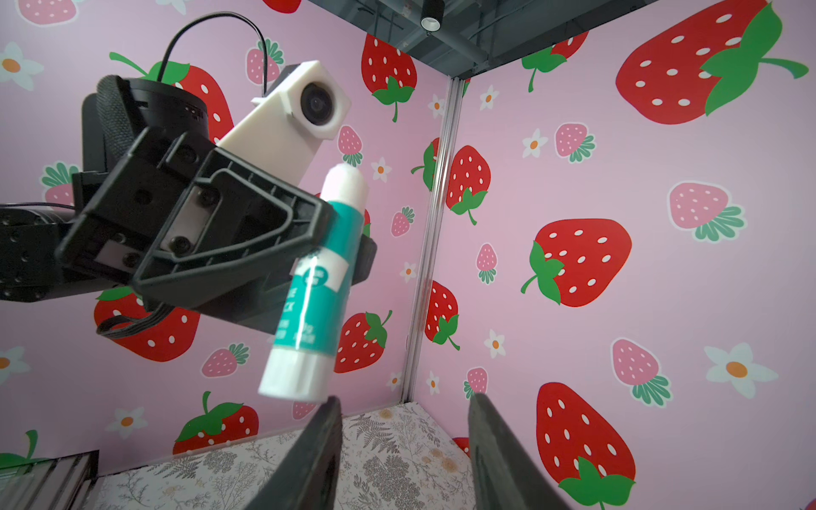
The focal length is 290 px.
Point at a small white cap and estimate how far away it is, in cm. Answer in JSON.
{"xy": [298, 370], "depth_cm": 8.8}
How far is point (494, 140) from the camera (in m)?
0.767
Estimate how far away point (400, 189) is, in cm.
84.8
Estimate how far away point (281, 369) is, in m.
0.088
